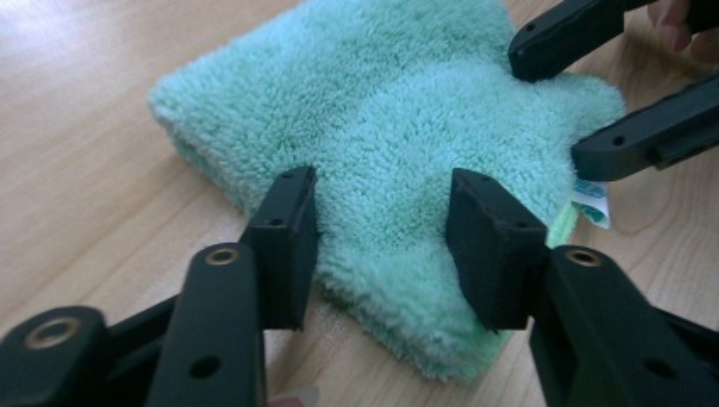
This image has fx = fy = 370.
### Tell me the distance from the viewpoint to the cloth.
Approximately 111 mm.

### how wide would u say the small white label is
Approximately 10 mm.

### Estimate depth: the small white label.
Approximately 118 mm.

